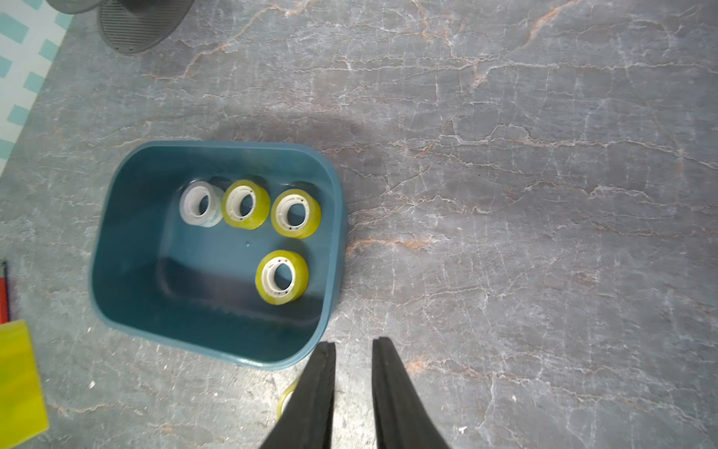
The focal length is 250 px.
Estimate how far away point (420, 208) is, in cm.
24.3
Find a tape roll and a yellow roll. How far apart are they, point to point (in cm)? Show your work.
Tape roll: pixel (243, 189), depth ~ 27.4 cm
Yellow roll: pixel (292, 197), depth ~ 25.8 cm
Offset in the image plane ~ 5.9 cm
Depth offset = 27.4 - 25.8 = 1.6 cm
Total distance = sqrt(offset in the image plane**2 + depth offset**2) = sqrt(5.9**2 + 1.6**2) = 6.1 cm
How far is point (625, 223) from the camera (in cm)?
20.3
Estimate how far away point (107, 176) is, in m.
0.349
